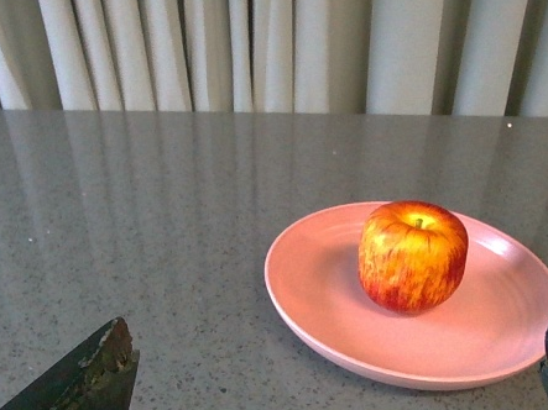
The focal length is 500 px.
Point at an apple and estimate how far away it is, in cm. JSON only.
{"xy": [412, 256], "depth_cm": 29.1}
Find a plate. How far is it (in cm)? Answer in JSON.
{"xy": [318, 287], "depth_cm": 34.9}
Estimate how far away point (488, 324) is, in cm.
31.8
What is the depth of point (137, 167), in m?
0.548
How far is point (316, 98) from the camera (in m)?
0.715
